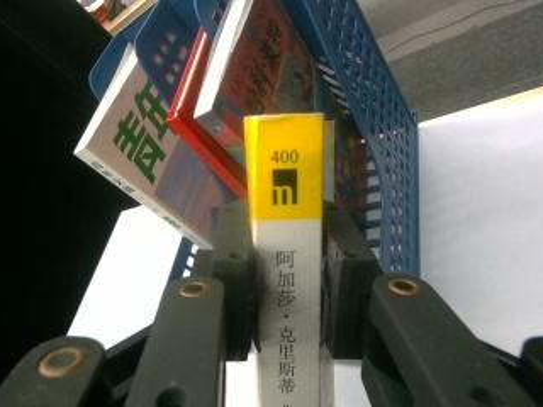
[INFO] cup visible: No
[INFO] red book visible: Yes
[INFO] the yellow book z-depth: 3.3 in
